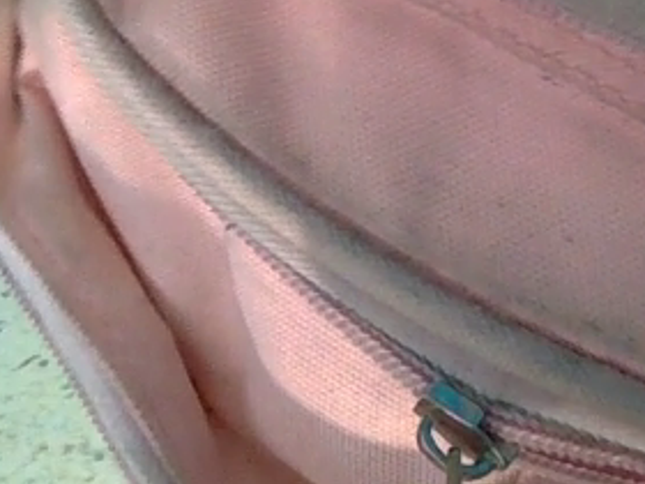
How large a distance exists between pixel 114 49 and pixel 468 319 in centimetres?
5.9

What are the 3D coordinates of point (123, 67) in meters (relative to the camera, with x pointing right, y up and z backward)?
(-0.026, 0.023, -0.122)

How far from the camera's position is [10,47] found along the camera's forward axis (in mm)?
160

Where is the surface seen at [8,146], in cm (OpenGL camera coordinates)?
(-5.1, 1.6, -15.4)

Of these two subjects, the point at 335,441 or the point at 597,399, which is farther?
the point at 335,441

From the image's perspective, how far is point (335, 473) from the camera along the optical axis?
0.13 meters

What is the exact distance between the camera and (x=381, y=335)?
4.48 inches

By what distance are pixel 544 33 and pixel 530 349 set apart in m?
0.04

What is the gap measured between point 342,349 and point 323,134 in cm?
2.8

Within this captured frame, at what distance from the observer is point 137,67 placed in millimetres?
122

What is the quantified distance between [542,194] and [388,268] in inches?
0.83

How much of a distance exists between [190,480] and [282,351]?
0.03 metres

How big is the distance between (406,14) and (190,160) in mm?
34

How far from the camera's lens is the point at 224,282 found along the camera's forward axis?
13.0 centimetres

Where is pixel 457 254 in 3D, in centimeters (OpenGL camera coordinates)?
(1.7, -0.2, -11.0)

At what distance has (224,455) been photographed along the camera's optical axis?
138 millimetres

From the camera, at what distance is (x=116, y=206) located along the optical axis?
0.14m

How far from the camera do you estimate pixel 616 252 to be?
0.346 feet

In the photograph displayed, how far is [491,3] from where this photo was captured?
112mm
